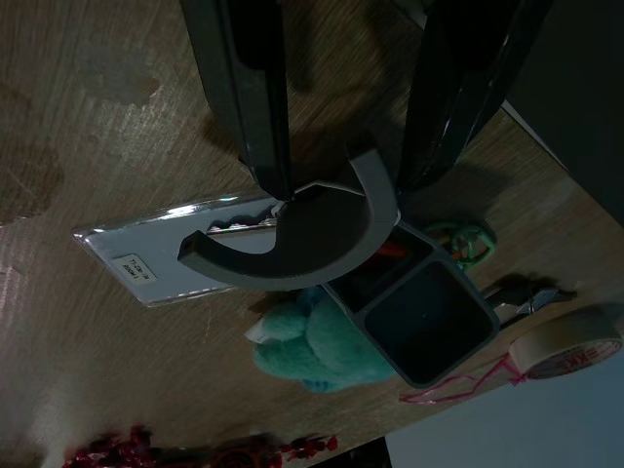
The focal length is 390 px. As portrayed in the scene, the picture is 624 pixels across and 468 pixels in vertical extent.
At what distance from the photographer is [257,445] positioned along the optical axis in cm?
46.4

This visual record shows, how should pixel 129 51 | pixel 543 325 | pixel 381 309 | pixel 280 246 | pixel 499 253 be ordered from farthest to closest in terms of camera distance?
pixel 543 325 > pixel 499 253 > pixel 381 309 > pixel 280 246 > pixel 129 51

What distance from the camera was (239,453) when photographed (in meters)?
0.461

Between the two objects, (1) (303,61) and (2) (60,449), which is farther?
(2) (60,449)

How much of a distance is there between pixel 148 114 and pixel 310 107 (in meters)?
0.050

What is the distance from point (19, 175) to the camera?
0.128m

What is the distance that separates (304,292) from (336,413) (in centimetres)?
28.4

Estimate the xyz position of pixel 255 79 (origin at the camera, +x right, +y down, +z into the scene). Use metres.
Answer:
(-0.010, -0.027, 0.064)

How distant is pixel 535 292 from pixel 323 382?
0.499ft

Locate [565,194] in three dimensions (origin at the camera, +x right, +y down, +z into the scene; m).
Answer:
(0.118, -0.022, 0.181)

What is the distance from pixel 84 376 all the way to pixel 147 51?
233 mm

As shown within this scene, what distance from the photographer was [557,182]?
0.569 feet

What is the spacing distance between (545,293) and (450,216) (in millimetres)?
126

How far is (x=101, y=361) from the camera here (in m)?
0.242

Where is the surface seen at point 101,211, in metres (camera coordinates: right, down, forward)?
(-0.080, -0.011, 0.145)

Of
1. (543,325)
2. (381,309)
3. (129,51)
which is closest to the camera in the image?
(129,51)

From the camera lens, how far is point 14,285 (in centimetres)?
17.1

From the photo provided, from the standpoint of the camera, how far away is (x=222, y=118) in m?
0.073

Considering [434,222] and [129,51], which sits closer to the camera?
[129,51]

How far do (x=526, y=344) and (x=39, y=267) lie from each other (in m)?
0.347

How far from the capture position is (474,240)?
0.641 ft

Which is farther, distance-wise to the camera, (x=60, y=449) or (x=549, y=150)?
(x=60, y=449)

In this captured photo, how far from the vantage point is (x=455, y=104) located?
0.237ft
